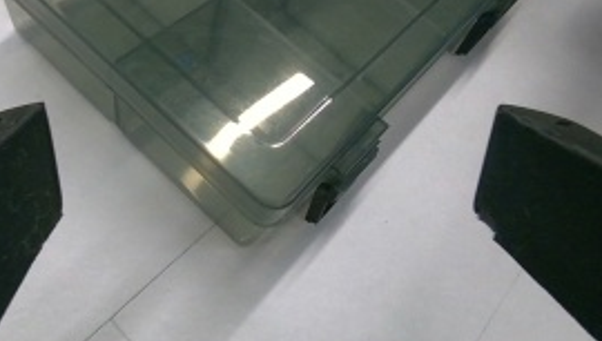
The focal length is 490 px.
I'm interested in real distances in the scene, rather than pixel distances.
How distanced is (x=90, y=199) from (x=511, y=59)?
206 millimetres

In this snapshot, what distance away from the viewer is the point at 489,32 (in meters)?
0.25

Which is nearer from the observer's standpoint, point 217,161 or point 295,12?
point 217,161

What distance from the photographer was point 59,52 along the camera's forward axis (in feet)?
0.53

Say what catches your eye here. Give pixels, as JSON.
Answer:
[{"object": "smoky transparent compartment box", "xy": [255, 45]}]

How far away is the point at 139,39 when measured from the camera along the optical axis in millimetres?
142

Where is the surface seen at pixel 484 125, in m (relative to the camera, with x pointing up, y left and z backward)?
(0.020, -0.079, -0.224)

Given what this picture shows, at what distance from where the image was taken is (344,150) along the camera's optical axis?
0.14m

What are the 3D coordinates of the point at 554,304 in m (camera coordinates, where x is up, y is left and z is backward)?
(-0.050, -0.093, -0.193)

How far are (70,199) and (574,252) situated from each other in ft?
0.46

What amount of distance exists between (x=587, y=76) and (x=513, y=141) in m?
0.20

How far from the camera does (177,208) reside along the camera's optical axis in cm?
16.5

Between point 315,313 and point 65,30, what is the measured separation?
120mm

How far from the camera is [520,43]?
256 millimetres

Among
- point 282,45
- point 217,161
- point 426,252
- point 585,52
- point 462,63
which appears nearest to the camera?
point 217,161

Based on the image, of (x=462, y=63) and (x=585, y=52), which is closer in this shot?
(x=462, y=63)

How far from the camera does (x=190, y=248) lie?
160mm

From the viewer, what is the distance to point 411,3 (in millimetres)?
179
